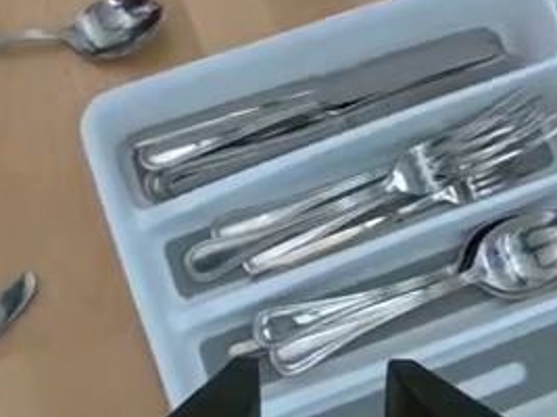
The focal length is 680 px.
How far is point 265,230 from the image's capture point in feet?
1.239

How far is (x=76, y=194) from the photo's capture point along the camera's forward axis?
386 mm

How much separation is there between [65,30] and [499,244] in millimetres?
279

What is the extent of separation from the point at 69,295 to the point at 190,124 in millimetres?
117

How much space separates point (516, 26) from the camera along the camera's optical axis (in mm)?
407

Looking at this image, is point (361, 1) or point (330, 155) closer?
point (330, 155)

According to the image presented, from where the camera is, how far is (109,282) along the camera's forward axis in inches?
14.72

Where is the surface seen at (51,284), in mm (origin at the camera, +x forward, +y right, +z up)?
(372, -127, -43)

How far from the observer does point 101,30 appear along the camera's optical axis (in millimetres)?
398

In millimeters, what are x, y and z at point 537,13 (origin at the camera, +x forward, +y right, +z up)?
(391, 144, 108)

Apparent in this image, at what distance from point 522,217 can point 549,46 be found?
0.098 meters

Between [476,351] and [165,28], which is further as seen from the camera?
[165,28]

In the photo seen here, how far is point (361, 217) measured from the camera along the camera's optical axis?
38.2cm

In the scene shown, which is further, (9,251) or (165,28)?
(165,28)

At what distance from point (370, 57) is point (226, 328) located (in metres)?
0.177

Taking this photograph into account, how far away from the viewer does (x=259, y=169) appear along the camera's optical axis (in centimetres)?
37.0

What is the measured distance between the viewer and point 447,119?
1.261ft

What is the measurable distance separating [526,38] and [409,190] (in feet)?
0.371

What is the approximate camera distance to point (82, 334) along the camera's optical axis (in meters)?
0.366

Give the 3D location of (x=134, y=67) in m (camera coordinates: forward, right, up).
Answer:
(0.407, -0.086, 0.083)

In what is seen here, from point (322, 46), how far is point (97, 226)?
0.161 meters
